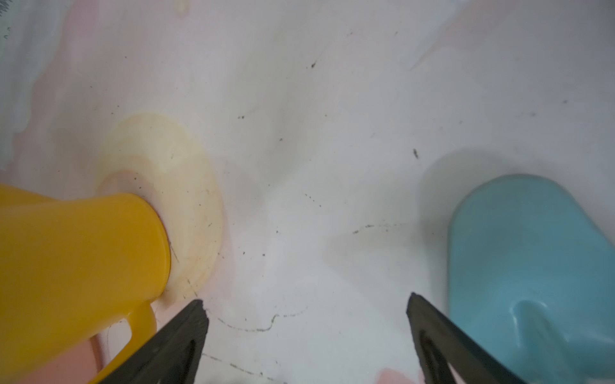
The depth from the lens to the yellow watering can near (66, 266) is 4.7 inches.
